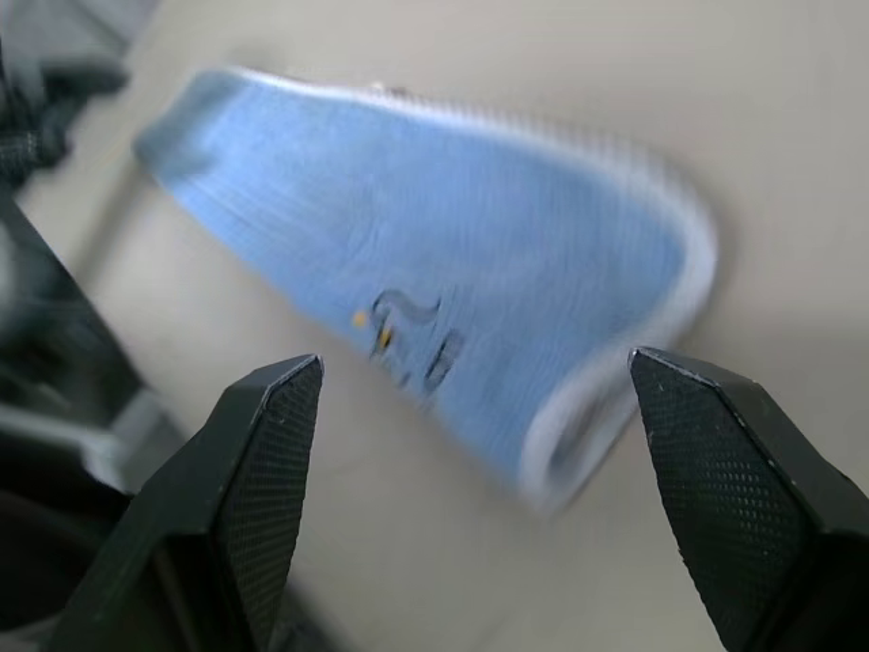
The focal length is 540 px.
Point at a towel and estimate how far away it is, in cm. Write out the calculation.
Pixel: (448, 257)
Edges: (339, 337), (523, 119)
Size in pixels = √((523 − 339)² + (337 − 119)²) = 285 px
Real size ≈ 11.7 cm
Depth = focal length × real size / size in pixels = 540 × 11.7 / 285 = 22.2 cm
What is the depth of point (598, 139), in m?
0.191
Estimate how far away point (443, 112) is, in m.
0.246
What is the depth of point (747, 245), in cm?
14.9
